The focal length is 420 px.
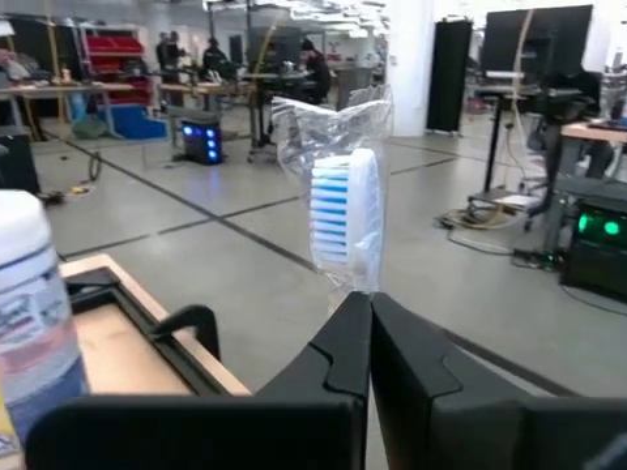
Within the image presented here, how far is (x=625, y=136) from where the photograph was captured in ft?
6.973

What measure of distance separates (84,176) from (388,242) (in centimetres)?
319.9

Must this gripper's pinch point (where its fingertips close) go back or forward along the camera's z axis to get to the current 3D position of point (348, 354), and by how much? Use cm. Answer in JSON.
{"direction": "back", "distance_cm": 3.8}

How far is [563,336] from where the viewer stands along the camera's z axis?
1907mm

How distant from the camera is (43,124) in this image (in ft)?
18.691

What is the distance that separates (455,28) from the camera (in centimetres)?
557.2

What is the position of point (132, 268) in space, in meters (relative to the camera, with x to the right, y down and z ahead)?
(-1.063, 0.197, 2.529)

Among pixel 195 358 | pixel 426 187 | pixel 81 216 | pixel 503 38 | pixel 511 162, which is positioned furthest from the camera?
pixel 426 187

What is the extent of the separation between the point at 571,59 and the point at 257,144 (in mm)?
3449

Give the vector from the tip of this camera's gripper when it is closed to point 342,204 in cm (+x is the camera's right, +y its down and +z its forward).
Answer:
(-0.6, -2.7, 0.5)

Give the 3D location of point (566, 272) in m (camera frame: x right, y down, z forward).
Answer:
(1.443, 0.213, 2.363)

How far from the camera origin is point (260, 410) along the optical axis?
3.5 centimetres

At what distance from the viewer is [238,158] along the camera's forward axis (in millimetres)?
5090

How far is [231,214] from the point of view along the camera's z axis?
338.5cm

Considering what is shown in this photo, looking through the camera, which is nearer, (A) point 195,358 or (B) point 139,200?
(A) point 195,358

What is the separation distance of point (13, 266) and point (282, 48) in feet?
15.014

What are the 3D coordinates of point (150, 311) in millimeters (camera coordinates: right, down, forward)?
(-207, 97, 547)

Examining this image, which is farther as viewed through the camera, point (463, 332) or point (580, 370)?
point (463, 332)

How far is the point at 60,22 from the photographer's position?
18.137 feet

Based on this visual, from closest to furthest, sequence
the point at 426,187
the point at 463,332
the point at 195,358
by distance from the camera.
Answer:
1. the point at 195,358
2. the point at 463,332
3. the point at 426,187

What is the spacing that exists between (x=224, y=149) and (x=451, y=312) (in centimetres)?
403.0

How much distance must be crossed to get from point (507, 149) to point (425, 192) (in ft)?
2.599

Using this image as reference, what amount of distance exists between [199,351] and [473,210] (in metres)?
3.181

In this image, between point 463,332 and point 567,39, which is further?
point 567,39

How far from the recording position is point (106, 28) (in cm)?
576.7

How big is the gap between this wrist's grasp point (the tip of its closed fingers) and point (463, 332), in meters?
2.012

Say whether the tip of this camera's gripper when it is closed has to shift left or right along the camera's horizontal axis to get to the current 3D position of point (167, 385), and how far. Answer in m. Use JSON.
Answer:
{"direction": "left", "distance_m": 0.166}
